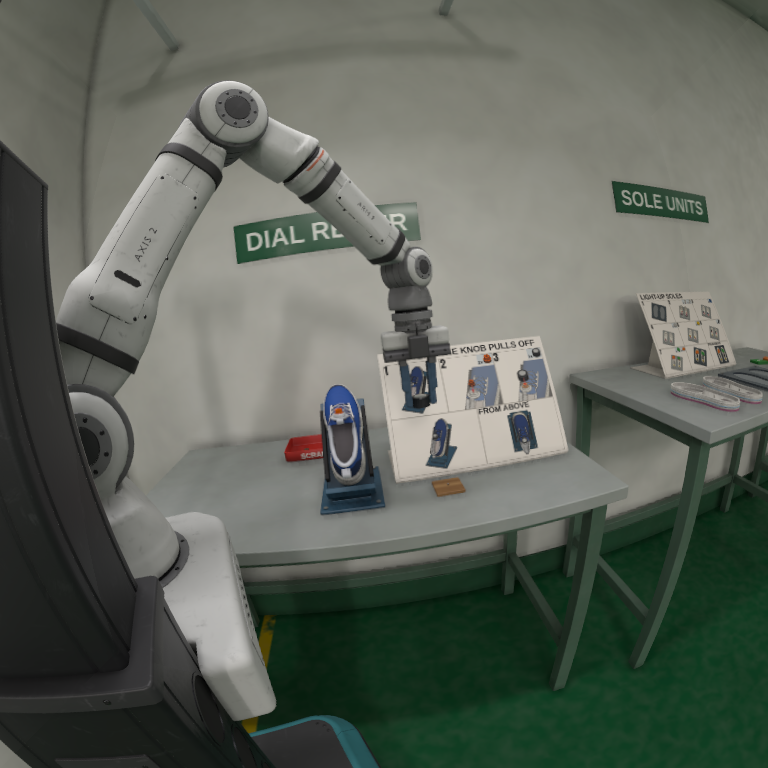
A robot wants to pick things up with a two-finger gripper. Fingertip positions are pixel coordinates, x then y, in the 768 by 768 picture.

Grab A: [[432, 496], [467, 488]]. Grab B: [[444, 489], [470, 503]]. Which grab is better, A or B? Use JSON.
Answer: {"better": "A", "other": "finger_hits_object"}

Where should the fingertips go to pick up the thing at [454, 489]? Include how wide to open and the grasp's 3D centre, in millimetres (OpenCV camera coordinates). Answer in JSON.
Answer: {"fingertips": [[428, 491], [466, 484]], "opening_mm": 80, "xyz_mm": [132, 216, 795]}

